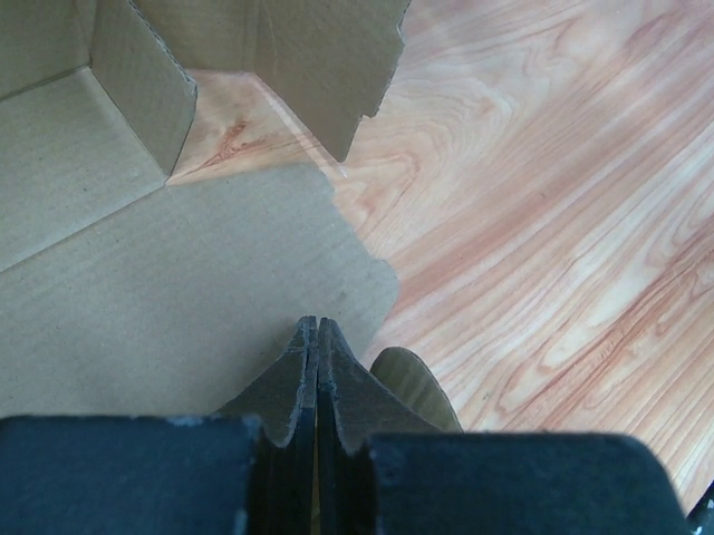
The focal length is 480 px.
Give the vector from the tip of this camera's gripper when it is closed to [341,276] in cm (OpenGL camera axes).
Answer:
(0.7, 1.6, -1.5)

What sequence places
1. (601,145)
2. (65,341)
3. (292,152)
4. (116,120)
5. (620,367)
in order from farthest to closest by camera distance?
(601,145), (620,367), (292,152), (116,120), (65,341)

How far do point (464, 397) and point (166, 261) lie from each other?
108mm

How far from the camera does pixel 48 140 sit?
0.467 ft

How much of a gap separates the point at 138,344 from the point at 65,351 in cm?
2.0

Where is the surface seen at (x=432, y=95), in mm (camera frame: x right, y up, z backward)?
(30, 71, -201)

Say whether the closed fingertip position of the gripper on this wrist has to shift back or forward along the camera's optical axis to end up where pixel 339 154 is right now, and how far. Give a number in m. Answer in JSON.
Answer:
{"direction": "forward", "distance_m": 0.025}

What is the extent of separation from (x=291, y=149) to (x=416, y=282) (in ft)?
0.213

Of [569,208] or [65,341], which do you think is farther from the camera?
[569,208]

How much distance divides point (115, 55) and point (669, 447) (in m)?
0.237

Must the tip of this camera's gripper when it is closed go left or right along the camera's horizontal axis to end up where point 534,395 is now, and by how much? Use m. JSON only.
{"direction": "right", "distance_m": 0.076}

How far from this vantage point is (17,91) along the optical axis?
144 mm

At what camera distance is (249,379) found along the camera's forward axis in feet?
0.471

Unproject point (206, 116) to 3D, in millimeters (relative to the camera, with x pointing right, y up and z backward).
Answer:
(-52, 52, -164)

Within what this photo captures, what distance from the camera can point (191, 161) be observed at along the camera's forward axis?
6.19 inches

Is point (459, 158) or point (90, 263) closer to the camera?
point (90, 263)

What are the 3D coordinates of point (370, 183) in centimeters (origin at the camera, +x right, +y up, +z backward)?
(0.5, 3.1, -17.9)

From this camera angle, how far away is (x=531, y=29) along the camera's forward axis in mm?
235

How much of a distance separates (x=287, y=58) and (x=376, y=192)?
0.181ft

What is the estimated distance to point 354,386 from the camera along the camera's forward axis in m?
0.092

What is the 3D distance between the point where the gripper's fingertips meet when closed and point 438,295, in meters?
0.050

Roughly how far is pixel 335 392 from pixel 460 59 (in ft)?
0.575

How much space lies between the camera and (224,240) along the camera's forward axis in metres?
0.153

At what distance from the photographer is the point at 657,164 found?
0.235 m

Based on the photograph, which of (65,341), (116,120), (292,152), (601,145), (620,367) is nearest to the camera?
(65,341)

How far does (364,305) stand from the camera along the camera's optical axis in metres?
0.163
